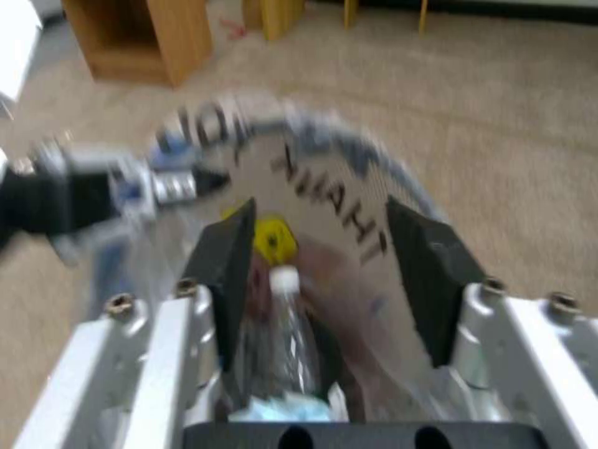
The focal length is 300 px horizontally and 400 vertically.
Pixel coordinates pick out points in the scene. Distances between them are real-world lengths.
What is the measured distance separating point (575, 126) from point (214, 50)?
1314mm

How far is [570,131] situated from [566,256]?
39.7 cm

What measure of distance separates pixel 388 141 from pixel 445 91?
309mm

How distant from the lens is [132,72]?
45.65 inches

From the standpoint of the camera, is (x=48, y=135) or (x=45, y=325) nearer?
(x=45, y=325)

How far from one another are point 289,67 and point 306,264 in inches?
40.18

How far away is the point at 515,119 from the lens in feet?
2.925

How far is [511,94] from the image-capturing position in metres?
0.969

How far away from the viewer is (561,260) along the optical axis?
0.603 m

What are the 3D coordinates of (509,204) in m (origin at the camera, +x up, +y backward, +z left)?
(0.035, -0.700, -0.484)

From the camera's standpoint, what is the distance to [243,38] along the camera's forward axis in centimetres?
140.9

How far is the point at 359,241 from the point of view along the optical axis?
26.2cm

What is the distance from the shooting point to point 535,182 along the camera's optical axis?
0.737 meters

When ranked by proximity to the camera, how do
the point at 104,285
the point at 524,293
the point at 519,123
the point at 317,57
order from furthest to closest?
the point at 317,57, the point at 519,123, the point at 524,293, the point at 104,285

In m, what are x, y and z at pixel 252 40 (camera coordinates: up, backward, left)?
(0.633, -1.390, 0.215)

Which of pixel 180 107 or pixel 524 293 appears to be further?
pixel 180 107

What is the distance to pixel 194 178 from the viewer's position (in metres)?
0.219

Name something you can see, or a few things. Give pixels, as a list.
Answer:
- bottle [288, 337]
